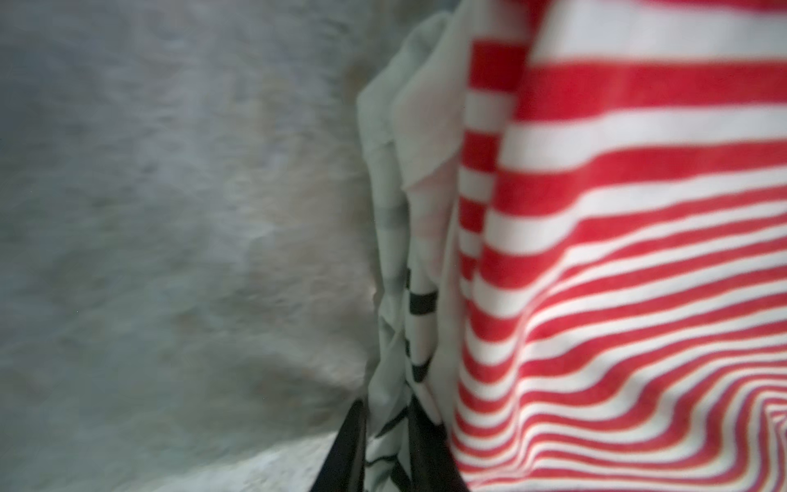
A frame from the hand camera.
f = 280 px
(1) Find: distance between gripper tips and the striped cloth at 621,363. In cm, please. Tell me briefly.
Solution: About 7.5 cm straight-line.
